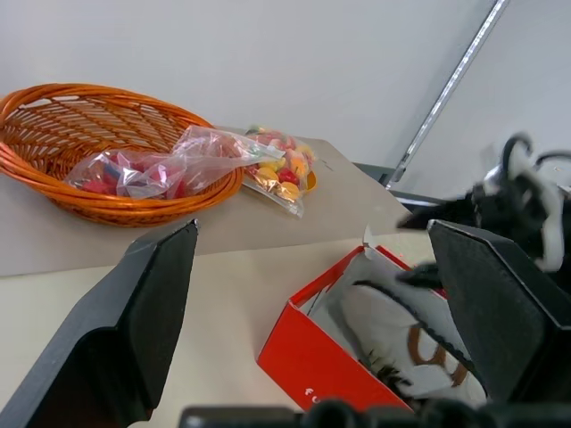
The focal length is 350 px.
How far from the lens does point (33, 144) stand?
0.387 m

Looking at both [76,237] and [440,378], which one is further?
[76,237]

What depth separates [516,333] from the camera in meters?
0.067

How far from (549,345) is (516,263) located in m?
0.017

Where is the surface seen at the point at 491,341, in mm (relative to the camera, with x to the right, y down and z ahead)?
(44, 27, 75)

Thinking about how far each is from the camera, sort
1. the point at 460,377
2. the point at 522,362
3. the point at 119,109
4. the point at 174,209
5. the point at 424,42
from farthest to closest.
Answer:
1. the point at 424,42
2. the point at 119,109
3. the point at 174,209
4. the point at 460,377
5. the point at 522,362

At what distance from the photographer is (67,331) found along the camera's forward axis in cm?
6.0

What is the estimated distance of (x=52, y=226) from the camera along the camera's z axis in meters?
0.345

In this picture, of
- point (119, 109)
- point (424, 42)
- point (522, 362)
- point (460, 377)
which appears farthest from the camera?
point (424, 42)

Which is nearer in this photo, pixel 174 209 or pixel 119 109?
pixel 174 209

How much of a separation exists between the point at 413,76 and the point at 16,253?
0.909 metres

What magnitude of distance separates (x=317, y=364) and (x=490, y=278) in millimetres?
202

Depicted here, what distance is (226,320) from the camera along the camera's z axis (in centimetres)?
32.3

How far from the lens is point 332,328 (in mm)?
338

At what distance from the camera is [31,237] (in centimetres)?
32.3

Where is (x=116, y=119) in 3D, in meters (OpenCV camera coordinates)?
(-0.231, -0.131, 0.478)

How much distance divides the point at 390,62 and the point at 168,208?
2.343 ft

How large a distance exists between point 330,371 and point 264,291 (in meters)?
0.138

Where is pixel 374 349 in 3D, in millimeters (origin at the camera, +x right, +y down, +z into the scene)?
(78, 118, 311)

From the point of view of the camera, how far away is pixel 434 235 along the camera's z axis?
0.345 feet

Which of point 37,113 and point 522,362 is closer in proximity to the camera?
point 522,362

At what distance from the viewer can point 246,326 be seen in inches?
12.77

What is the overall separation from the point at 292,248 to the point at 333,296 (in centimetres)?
11.2
